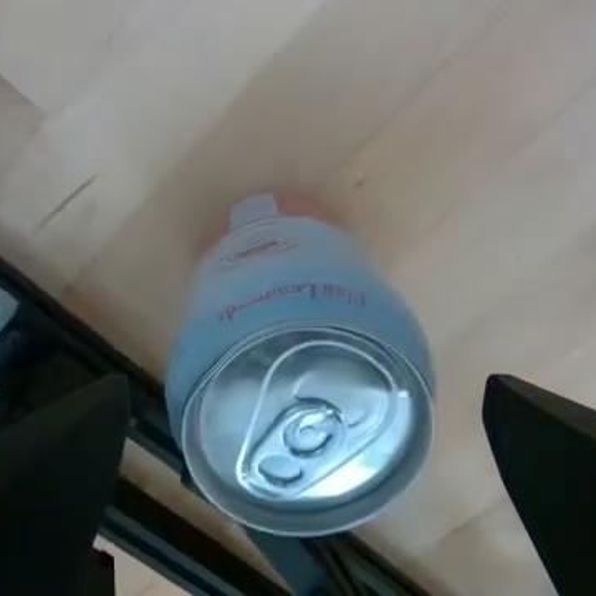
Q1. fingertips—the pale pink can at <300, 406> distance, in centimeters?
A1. 0.3 centimeters

